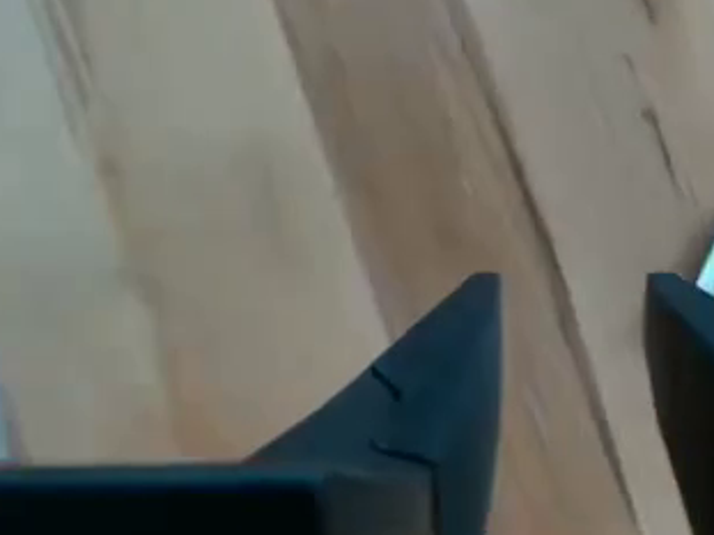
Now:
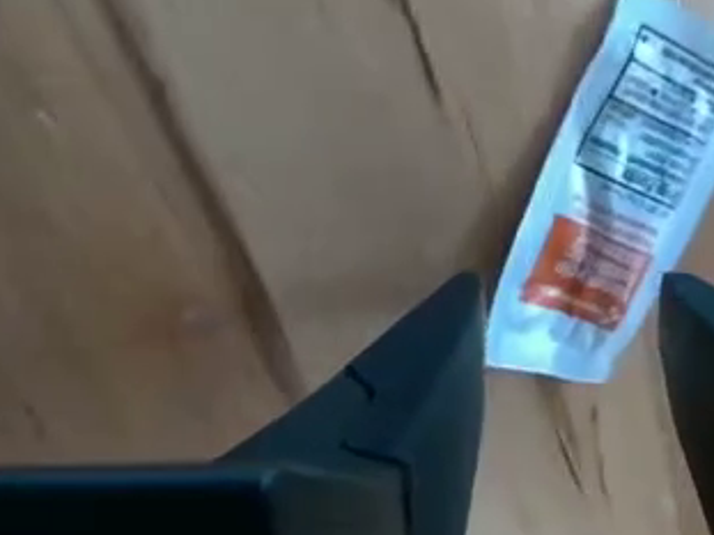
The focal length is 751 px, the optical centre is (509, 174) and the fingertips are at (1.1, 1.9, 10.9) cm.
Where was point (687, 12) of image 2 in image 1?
out of view
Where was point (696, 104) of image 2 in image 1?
out of view
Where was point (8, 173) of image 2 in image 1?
[446, 211]
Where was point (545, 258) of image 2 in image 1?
out of view
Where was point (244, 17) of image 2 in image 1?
[566, 128]
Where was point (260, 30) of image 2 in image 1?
[574, 135]
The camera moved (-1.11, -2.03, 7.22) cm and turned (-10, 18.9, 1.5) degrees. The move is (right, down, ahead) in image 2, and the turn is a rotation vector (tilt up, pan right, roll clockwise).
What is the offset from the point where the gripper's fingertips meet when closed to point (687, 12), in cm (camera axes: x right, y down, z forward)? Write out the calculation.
Match in image 1: out of view, so can't triangulate
Depth ≈ 11.9 cm
Right of the camera = (x - centre x) · depth / focal length = (687 - 509) · 11.9 / 751 = 2.8 cm
Down from the camera = (y - centre y) · depth / focal length = (12 - 174) · 11.9 / 751 = -2.6 cm
Offset = (right, down, depth) - fingertips = (2.8, -2.6, 11.9) - (1.1, 1.9, 10.9) = (1.7, -4.5, 1.0) cm
Between the fingers? no
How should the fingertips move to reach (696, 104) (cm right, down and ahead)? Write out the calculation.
Match in image 1: out of view, so can't triangulate
Depth ≈ 12.4 cm
Right of the camera = (x - centre x) · depth / focal length = (696 - 509) · 12.4 / 751 = 3.1 cm
Down from the camera = (y - centre y) · depth / focal length = (104 - 174) · 12.4 / 751 = -1.2 cm
Offset = (right, down, depth) - fingertips = (3.1, -1.2, 12.4) - (1.1, 1.9, 10.9) = (2.0, -3.1, 1.5) cm
Between the fingers? no
